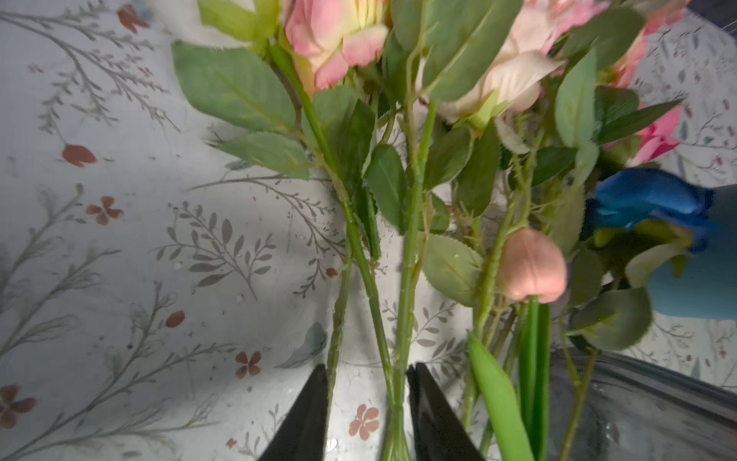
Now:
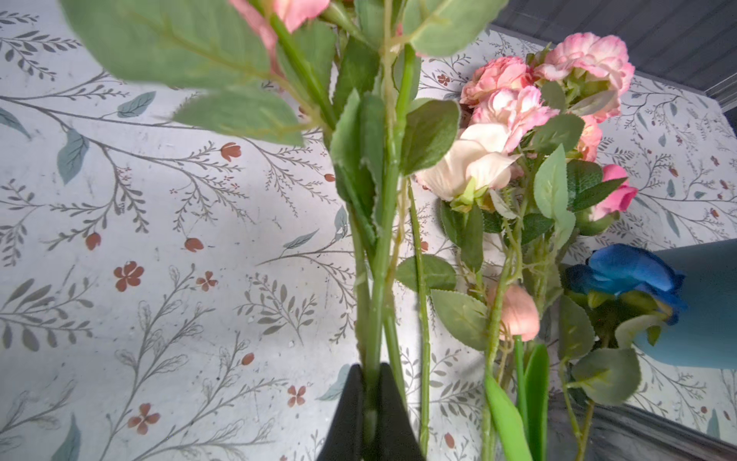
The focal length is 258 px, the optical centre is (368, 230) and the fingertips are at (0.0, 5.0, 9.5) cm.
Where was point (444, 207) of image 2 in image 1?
[444, 132]
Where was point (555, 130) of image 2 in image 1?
[597, 34]
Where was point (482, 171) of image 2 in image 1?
[506, 81]
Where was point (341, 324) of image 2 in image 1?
[309, 273]
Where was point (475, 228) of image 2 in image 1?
[484, 160]
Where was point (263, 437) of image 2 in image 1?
[201, 418]
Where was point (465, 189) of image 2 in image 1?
[481, 106]
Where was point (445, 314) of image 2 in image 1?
[431, 263]
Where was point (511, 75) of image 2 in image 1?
out of view
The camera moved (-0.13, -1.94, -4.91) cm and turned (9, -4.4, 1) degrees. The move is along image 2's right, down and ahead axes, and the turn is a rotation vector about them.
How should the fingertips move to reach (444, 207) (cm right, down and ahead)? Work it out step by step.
In image 1: (444, 132)
Lens distortion: small, but non-square pixels can throw off triangulation
Depth ≈ 23.1 cm
Right of the camera ≈ 6.8 cm
Down from the camera ≈ -1.9 cm
Offset = (right, down, depth) − fingertips = (6.8, -1.9, 23.1) − (0.0, 5.0, 9.5) = (6.8, -6.9, 13.6) cm
Would the fingertips close on that exact spot? no
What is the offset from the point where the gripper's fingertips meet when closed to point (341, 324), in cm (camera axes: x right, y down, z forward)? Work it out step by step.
In image 1: (309, 273)
Lens distortion: small
Corrected for the turn = (309, 273) rotated by (-9, 4.4, -1) degrees = (329, 316)
Shift in x = 329 − 341 = -12 px
Pixels from centre = 329 − 368 = -39 px
Depth = (focal length × move right − pixels from centre × move ahead) ÷ shift = (258 × (-0.13) − (-39) × (-4.91)) ÷ (-12) = (-33.54 − 191.49) ÷ (-12) = -225.03 ÷ (-12) = 18.8 cm
Right of the camera ≈ -1.9 cm
Down from the camera ≈ 6.4 cm
Offset = (right, down, depth) − fingertips = (-1.9, 6.4, 18.8) − (0.0, 5.0, 9.5) = (-1.9, 1.4, 9.3) cm
Would the fingertips close on that exact spot? no
